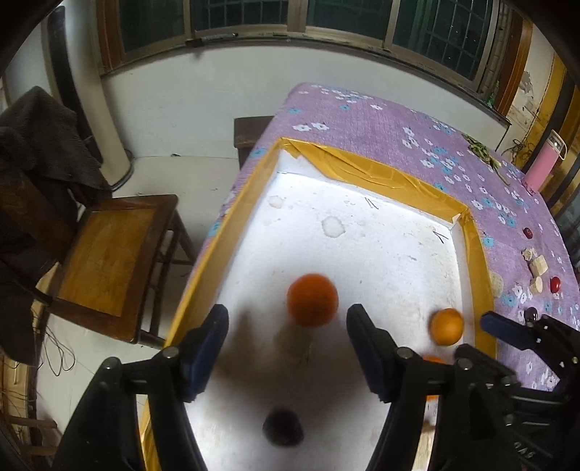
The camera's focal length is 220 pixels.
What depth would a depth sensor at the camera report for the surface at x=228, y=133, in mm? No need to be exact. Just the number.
1260
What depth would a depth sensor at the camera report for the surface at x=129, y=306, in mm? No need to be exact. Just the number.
404
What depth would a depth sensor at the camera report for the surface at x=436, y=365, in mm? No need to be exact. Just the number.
65
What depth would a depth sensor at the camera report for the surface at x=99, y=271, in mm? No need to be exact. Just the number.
436
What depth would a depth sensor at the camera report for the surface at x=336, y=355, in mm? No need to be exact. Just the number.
138
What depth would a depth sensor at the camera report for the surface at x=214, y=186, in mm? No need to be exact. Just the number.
1289
